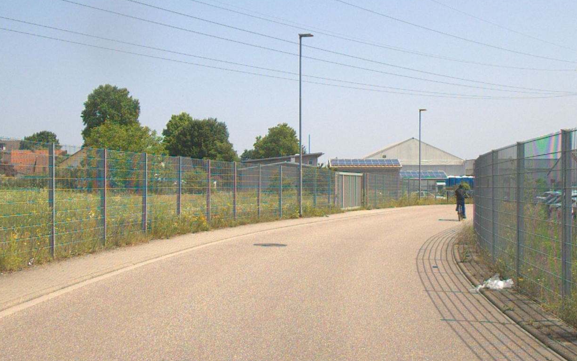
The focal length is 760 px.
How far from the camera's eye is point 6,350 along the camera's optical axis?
6.64 meters

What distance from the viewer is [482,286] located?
11828 mm

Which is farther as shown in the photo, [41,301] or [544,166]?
[544,166]

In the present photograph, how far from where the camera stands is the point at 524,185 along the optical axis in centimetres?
1126

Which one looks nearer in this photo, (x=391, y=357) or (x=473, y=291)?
(x=391, y=357)

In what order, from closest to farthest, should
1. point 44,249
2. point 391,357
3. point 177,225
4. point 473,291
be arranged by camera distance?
point 391,357
point 473,291
point 44,249
point 177,225

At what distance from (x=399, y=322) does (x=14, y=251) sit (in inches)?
257

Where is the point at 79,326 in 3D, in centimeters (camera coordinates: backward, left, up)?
(-784, 219, -146)

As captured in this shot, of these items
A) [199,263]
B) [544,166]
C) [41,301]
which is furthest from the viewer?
[199,263]

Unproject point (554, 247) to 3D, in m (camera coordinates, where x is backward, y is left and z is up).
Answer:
(-9.56, -3.27, -0.78)

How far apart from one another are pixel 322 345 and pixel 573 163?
3.68 m

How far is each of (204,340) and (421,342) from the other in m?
2.12

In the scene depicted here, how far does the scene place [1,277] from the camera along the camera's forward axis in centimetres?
1119

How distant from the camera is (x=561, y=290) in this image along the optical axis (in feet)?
27.3

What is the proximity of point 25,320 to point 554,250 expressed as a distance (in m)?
6.33

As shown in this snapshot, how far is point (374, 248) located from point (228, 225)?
305 inches

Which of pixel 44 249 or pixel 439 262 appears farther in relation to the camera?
pixel 439 262

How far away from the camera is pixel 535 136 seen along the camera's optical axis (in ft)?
34.7

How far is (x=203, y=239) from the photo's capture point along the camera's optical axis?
1916cm

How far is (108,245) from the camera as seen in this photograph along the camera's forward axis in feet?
52.9

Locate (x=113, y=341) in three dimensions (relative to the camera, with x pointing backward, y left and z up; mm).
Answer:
(-7131, 1664, -1458)

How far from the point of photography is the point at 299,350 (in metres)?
7.01

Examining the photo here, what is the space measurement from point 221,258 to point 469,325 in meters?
7.37
